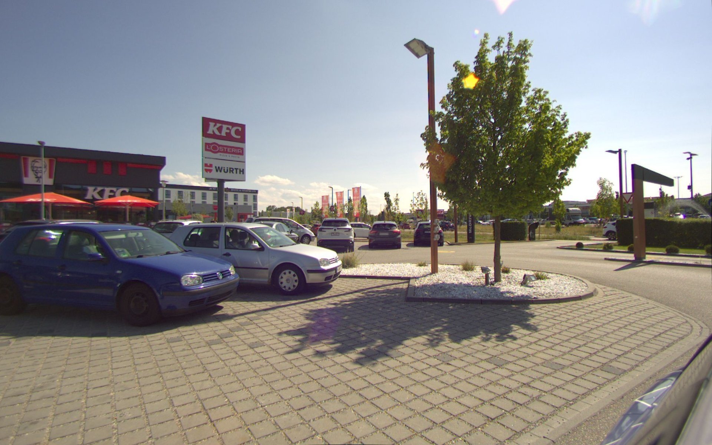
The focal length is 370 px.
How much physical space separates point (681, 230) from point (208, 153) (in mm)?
63867

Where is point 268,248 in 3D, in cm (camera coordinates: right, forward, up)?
(-169, 750, -59)

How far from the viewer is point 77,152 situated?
27.7 metres

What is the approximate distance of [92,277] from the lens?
17.8 ft

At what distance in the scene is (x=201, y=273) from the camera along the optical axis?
5567 millimetres

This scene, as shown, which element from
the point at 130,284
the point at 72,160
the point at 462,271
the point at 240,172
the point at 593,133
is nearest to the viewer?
the point at 130,284

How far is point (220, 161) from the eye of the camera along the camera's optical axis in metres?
66.7

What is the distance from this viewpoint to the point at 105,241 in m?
5.63

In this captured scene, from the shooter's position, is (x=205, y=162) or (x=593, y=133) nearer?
(x=593, y=133)

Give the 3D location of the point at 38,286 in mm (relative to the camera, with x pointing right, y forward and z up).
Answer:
(-4834, 5691, -1021)

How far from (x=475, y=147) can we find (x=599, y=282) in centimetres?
420

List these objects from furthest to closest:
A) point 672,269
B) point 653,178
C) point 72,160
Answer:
point 72,160 > point 653,178 > point 672,269

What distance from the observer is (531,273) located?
898 centimetres

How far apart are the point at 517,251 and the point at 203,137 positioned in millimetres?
60694

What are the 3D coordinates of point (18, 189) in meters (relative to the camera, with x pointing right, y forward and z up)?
(-24.74, 27.37, 2.09)

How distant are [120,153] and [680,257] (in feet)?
115

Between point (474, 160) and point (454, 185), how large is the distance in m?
0.70

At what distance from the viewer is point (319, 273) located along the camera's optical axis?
7318mm

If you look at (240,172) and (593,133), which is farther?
(240,172)

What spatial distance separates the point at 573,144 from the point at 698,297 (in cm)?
355

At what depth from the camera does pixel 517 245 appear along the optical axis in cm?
2134

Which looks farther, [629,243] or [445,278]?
[629,243]

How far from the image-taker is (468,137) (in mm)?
7859
